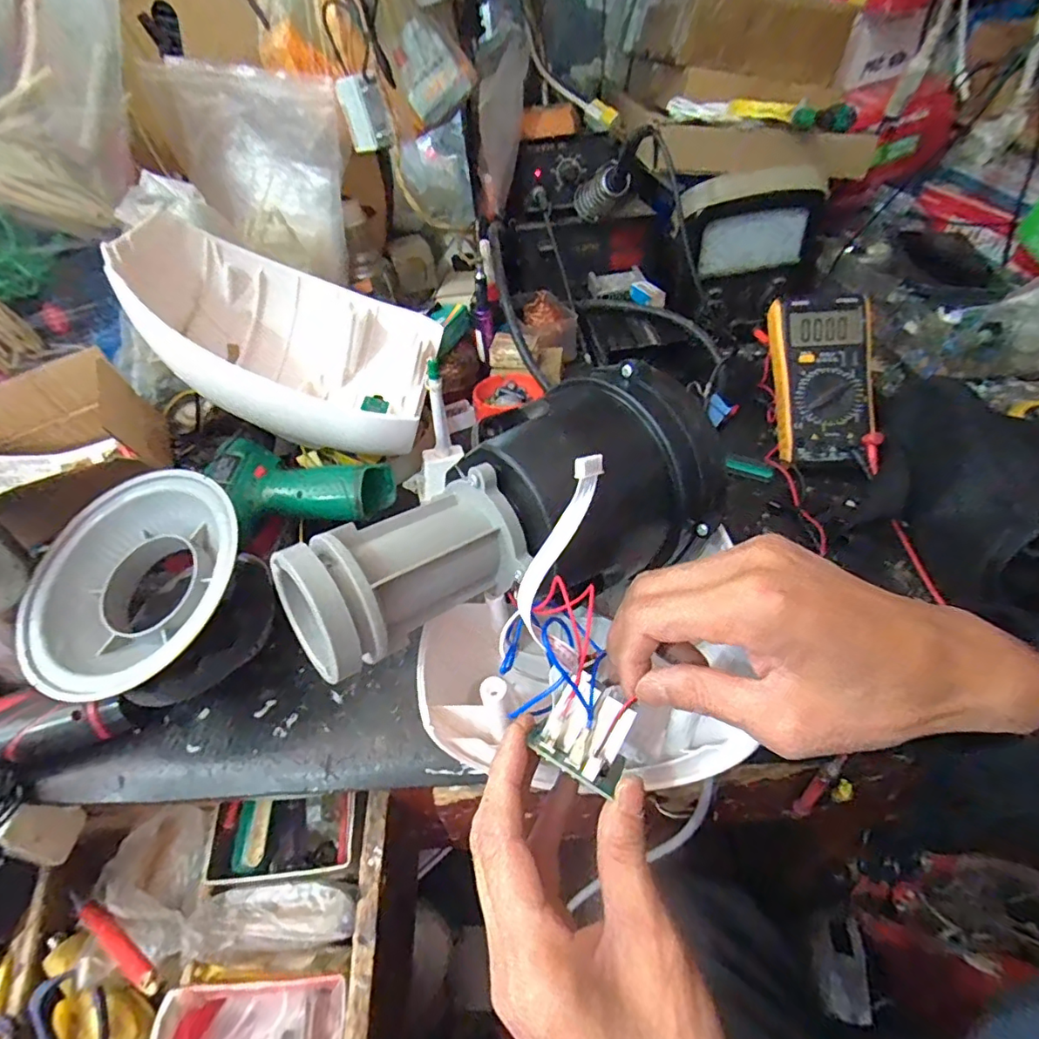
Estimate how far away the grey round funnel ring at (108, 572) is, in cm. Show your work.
Edges: (213, 480), (39, 692)
Real size ≈ 18.7 cm
Size in pixels = √((213 - 39)² + (692 - 480)²) = 274 px
Focal length ≈ 540 px
Depth = focal length × real size / size in pixels = 540 × 18.7 / 274 = 36.9 cm
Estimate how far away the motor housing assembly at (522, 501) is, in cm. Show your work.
Edges: (281, 603), (715, 433)
Real size ≈ 25.8 cm
Size in pixels = √((715 - 281)² + (603 - 433)²) = 466 px
Depth = focal length × real size / size in pixels = 540 × 25.8 / 466 = 29.9 cm
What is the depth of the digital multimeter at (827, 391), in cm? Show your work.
Edges: (818, 298), (825, 463)
Real size ≈ 15.6 cm
Size in pixels = √((825 - 818)² + (463 - 298)²) = 165 px
Depth = focal length × real size / size in pixels = 540 × 15.6 / 165 = 51.1 cm
